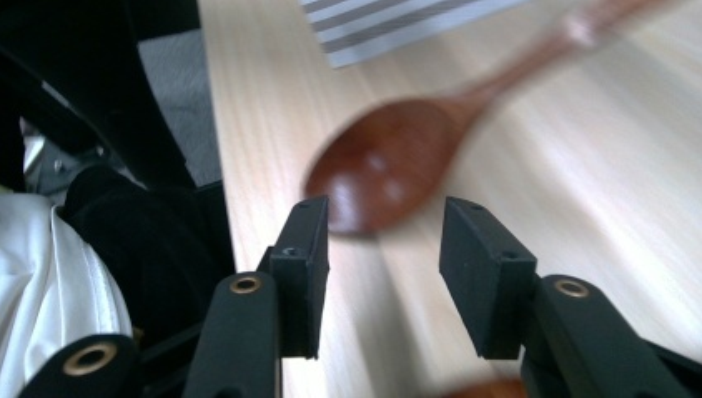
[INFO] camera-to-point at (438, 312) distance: 5.0in
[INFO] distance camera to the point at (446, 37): 7.8in
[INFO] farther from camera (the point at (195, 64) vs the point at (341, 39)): the point at (195, 64)
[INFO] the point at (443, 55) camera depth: 7.6in
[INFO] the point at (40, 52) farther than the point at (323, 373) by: 6.7in
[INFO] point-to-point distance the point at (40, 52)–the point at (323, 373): 13.7in
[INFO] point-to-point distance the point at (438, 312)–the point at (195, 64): 56.2in
